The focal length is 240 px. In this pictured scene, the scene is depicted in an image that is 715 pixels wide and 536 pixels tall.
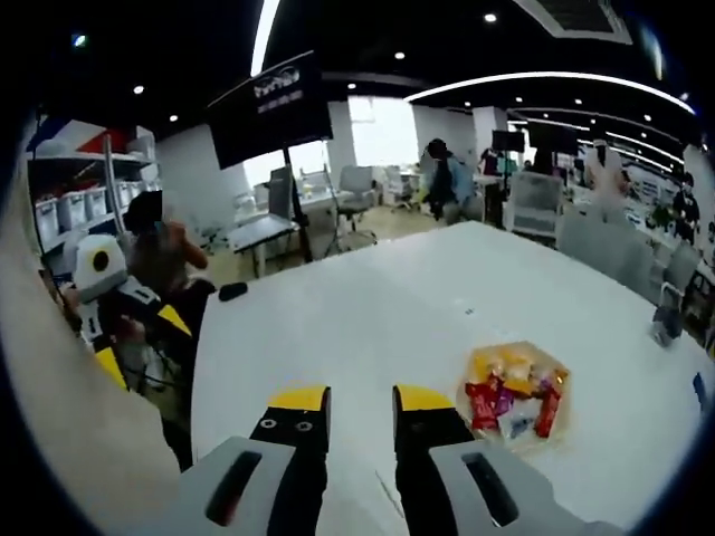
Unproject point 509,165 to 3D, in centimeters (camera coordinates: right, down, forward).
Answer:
(231.6, -171.8, 287.2)

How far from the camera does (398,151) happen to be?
487.8 centimetres

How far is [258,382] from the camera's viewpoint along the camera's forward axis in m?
0.362

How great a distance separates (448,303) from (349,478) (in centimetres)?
42.1

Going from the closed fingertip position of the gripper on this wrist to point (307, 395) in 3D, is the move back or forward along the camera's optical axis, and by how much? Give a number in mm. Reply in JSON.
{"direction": "back", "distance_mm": 34}

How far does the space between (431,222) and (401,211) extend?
963 mm

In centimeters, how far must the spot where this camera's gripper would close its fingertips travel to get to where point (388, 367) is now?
27.2

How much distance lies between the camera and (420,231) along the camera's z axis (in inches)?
128.03

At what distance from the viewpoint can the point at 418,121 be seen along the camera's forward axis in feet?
15.532

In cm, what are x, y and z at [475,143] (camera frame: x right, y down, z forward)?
(327.9, -381.8, 547.7)

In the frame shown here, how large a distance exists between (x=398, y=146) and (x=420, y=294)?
17.336 ft

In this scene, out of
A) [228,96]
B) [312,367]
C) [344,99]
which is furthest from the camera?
[344,99]

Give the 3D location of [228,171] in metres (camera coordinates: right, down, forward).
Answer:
(-2.398, -1.883, 3.477)

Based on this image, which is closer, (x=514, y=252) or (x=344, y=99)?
(x=514, y=252)

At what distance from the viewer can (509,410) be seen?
0.790 feet

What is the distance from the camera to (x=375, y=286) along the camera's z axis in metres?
0.621

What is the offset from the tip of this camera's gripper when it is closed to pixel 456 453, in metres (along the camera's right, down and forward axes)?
(0.017, -0.002, -0.076)

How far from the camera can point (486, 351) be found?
0.341m

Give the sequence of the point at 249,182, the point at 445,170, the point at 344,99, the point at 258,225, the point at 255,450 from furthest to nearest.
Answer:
the point at 344,99 > the point at 249,182 > the point at 445,170 > the point at 258,225 > the point at 255,450

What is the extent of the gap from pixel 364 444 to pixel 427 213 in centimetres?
415.1

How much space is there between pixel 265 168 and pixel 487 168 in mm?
4062

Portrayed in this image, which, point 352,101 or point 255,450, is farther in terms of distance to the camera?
point 352,101

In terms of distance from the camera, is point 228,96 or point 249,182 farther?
point 249,182

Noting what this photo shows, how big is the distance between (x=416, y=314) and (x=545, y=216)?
5.740 ft

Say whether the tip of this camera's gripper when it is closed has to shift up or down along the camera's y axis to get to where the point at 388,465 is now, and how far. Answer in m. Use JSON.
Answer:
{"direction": "down", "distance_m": 0.184}

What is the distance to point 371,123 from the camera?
14.537ft

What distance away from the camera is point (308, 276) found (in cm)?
71.3
